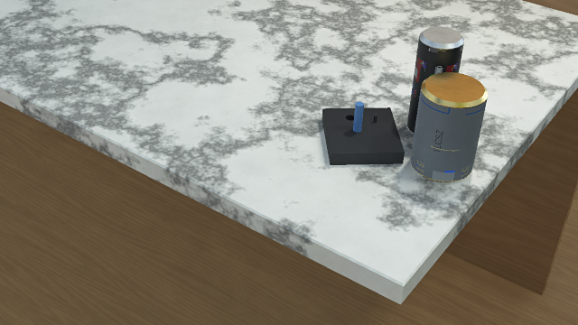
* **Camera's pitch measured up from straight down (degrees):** 54 degrees
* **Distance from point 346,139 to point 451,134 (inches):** 5 in
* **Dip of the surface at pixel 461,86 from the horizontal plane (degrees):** 0 degrees
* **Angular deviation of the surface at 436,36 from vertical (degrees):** 90 degrees
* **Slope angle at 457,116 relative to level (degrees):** 90 degrees
